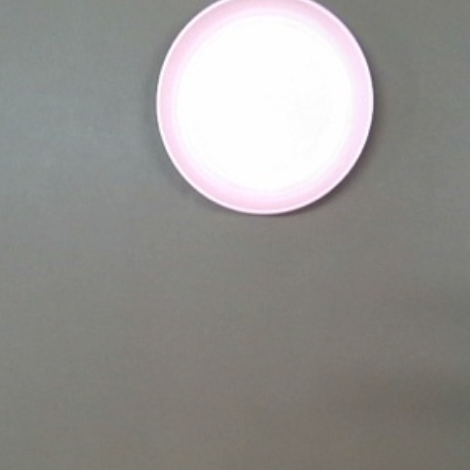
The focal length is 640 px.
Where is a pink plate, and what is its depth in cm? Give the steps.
Position in the image: (266, 89)
Opposite edges: (158, 102), (372, 102)
Apparent span = 372 - 158 = 214 px
Actual span ≈ 19.8 cm
Depth = focal length × actual span / apparent span = 640 × 19.8 / 214 = 59.2 cm
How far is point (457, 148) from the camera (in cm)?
60.1
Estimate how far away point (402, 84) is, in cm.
59.5
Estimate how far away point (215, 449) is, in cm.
65.9
